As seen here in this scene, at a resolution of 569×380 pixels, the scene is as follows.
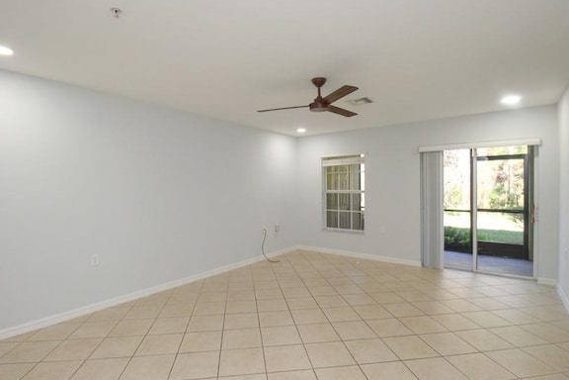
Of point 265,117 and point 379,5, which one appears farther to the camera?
point 265,117

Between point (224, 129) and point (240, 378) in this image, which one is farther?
point (224, 129)

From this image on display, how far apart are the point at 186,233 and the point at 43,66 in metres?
2.47

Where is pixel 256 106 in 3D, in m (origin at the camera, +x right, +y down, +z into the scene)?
(-0.38, -1.11, 4.00)

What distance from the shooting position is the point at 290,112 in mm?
4315

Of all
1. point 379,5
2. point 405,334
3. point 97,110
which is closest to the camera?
point 379,5

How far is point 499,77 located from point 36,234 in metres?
4.87

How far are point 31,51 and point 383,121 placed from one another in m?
4.59

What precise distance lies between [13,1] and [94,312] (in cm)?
291

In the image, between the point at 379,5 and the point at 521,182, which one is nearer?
the point at 379,5

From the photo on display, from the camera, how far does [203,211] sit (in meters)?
4.51

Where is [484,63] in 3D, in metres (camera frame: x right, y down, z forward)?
(1.79, -1.12, 2.75)

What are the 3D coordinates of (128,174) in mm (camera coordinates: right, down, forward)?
(-1904, -186, 3606)

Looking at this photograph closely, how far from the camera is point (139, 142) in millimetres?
3727

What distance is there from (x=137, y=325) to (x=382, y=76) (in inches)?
137

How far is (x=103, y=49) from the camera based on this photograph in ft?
7.78

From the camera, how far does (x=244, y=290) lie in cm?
396

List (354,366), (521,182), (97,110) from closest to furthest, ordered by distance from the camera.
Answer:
(354,366)
(97,110)
(521,182)

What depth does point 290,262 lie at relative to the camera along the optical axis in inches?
213

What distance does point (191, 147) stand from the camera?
14.3 ft

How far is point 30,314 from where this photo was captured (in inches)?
110

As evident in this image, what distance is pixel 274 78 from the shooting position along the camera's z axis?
3008 mm

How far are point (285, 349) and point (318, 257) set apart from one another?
11.0 feet
